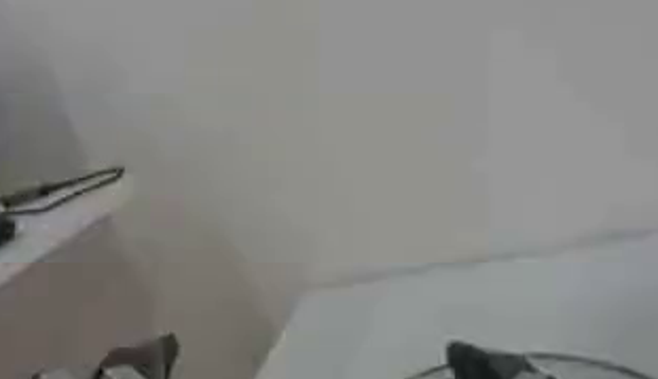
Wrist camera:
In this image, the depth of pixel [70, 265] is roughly 95.5 cm.
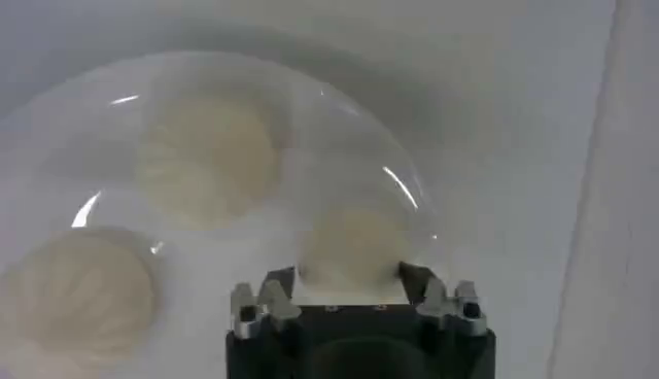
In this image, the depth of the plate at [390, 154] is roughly 23.3 cm.
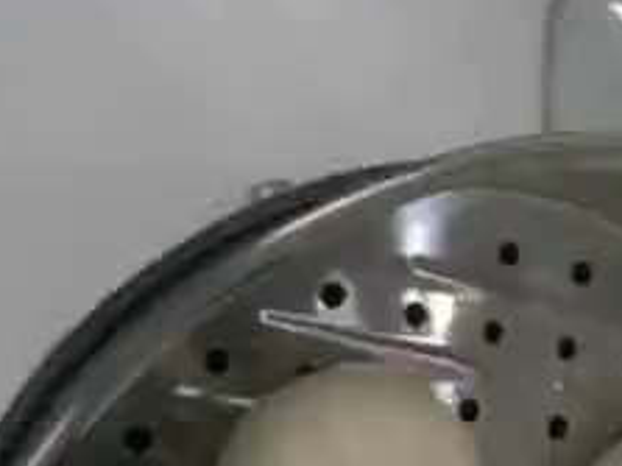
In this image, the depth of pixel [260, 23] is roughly 39.5 cm.
